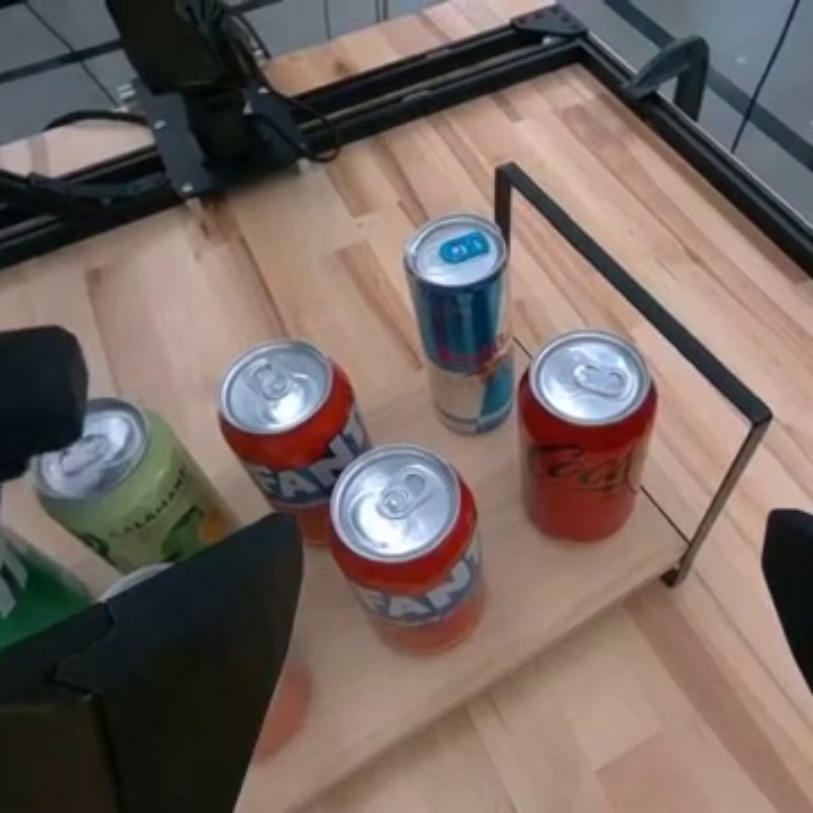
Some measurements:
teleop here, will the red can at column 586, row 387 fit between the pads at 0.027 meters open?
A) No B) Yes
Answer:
A) No
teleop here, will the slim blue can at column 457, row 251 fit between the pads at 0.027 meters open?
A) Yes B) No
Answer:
B) No
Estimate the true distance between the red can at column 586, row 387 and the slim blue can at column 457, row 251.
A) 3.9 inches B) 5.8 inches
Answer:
A) 3.9 inches
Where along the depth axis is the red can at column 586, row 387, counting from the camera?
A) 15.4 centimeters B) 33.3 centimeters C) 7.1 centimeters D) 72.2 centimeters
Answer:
B) 33.3 centimeters
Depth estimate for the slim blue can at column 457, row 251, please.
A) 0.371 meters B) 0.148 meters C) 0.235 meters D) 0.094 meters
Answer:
A) 0.371 meters
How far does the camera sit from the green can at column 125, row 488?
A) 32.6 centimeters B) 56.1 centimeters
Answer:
A) 32.6 centimeters
